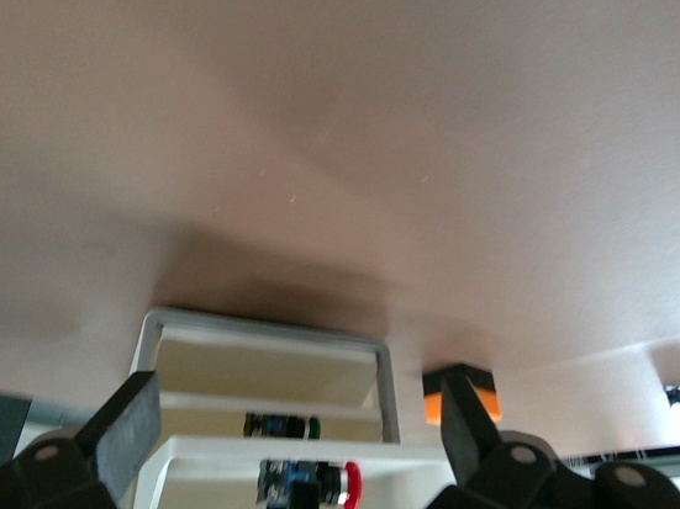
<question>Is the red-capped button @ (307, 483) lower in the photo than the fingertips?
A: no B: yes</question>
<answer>B: yes</answer>
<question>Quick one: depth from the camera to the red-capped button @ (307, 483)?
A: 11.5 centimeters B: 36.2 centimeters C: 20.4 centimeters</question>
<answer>B: 36.2 centimeters</answer>
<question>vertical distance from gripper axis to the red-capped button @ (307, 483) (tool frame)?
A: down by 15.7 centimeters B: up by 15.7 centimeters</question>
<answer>A: down by 15.7 centimeters</answer>
